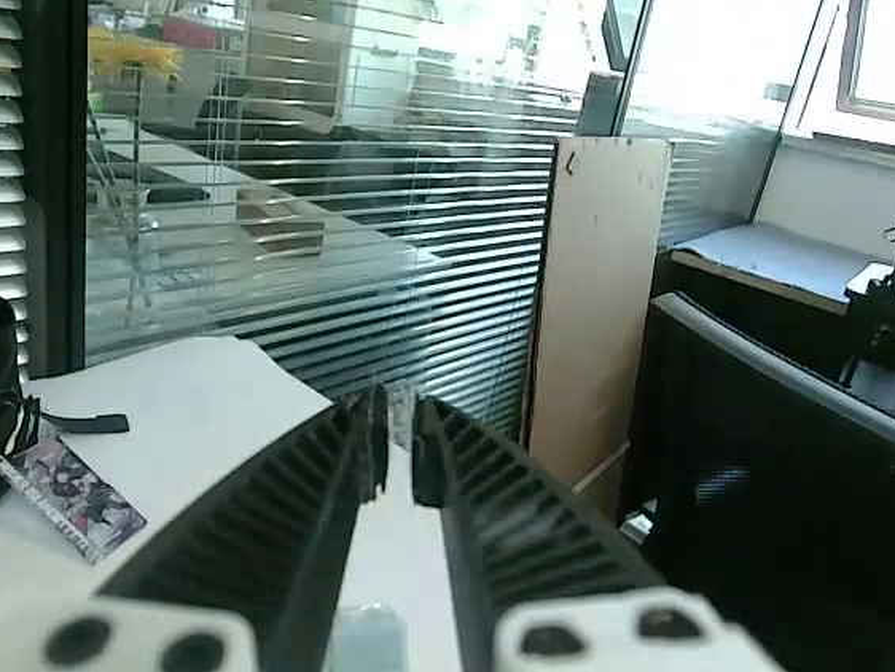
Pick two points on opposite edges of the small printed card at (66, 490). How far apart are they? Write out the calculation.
Real span ≈ 9.5 cm
Opposite edges: (26, 450), (121, 544)
Span in pixels = √((121 - 26)² + (544 - 450)²) = 134 px
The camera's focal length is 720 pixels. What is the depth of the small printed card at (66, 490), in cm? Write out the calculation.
Distance = focal length × real span / span in pixels = 720 × 9.5 / 134 = 51.0 cm
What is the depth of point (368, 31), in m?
0.813
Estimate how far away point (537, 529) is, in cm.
9.5
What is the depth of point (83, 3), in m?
0.581
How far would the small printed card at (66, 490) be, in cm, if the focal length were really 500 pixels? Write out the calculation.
Distance = focal length × real span / span in pixels = 500 × 9.5 / 134 = 35.4 cm
